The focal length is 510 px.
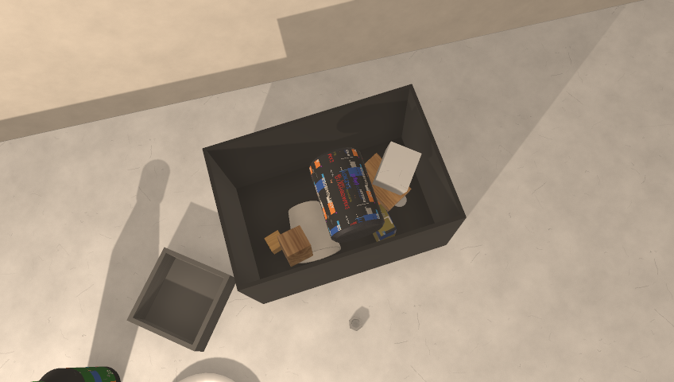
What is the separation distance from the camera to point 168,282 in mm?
812

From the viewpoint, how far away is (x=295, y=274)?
64.8 centimetres

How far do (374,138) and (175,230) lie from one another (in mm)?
358

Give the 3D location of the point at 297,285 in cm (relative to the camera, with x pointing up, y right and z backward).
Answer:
(-13.4, -5.6, -73.1)

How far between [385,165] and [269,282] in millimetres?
209

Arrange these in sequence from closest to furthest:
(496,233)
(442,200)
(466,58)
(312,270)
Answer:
(312,270)
(442,200)
(496,233)
(466,58)

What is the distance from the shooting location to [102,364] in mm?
781

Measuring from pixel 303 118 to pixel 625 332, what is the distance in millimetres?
564

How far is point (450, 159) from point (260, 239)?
338 mm

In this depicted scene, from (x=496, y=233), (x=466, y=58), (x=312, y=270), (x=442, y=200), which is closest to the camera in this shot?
(x=312, y=270)

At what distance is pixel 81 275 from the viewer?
0.825m

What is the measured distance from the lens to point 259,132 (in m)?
0.698

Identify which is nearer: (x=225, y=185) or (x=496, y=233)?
(x=225, y=185)

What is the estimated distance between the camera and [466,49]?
2.997 feet

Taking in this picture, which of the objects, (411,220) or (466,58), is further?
(466,58)

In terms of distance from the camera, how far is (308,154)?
2.671 ft

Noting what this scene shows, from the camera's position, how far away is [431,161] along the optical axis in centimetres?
71.2

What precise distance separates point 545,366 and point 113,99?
34.22 inches

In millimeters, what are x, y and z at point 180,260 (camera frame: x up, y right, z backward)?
(-111, -249, -821)

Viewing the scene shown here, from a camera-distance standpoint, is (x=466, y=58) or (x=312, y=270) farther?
(x=466, y=58)

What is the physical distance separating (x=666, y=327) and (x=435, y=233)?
38.6cm

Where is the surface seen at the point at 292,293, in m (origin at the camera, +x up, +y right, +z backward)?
(-0.155, -0.068, -0.783)

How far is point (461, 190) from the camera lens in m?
0.835
